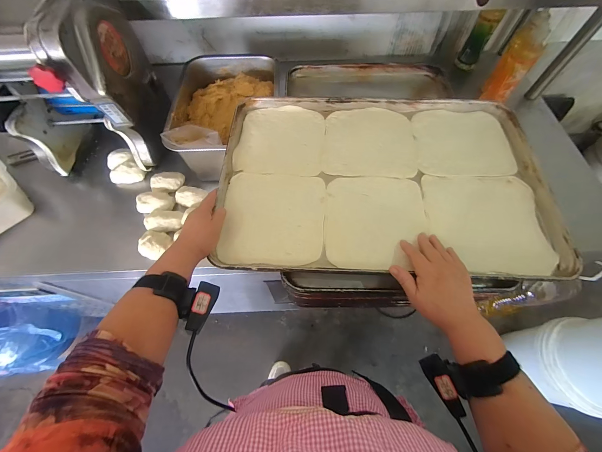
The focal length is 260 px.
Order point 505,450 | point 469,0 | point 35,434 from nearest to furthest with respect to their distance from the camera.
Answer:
1. point 35,434
2. point 505,450
3. point 469,0

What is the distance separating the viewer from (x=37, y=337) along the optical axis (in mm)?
952

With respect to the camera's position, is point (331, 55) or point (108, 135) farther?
point (331, 55)

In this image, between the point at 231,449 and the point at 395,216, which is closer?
the point at 231,449

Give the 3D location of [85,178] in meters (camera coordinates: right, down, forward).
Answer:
(-0.609, -0.134, 0.739)

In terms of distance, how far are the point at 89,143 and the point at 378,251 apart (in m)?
0.887

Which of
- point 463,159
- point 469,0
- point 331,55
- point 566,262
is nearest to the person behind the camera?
point 566,262

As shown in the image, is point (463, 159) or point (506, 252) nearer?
point (506, 252)

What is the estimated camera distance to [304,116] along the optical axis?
1.956 feet

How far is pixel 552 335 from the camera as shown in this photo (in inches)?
36.94

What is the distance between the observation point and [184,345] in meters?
1.219

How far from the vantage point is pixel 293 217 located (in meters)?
0.480

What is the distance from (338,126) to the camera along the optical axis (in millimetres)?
581

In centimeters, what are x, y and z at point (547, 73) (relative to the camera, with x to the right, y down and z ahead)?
(74.2, -45.8, 78.9)

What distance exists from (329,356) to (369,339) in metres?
0.208

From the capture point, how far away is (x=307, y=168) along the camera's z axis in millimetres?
533

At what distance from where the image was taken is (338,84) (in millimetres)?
718

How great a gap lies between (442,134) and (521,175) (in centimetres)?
17.1

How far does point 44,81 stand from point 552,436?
33.32 inches

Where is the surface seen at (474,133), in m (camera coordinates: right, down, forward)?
(0.365, -0.196, 0.551)

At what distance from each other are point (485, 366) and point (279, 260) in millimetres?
311

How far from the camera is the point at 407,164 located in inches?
20.55

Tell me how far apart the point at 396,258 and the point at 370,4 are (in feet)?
1.992
